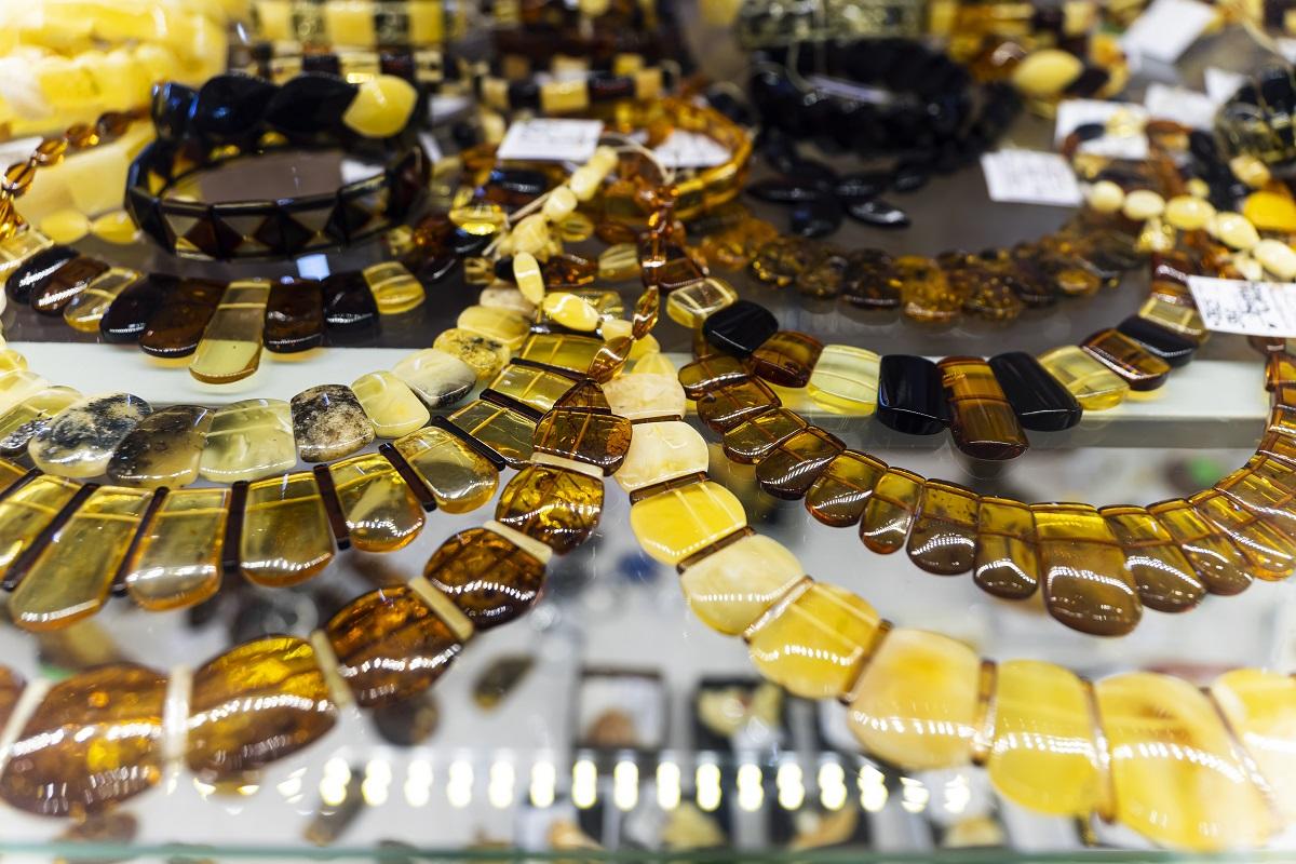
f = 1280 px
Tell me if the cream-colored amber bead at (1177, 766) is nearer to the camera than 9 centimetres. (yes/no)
no
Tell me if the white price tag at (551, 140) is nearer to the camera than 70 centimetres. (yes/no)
yes
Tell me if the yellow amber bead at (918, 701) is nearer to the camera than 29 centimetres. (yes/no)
yes
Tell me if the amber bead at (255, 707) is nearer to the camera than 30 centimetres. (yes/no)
yes
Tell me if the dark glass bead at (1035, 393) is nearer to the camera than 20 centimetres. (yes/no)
no
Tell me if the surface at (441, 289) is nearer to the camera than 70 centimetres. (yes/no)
yes
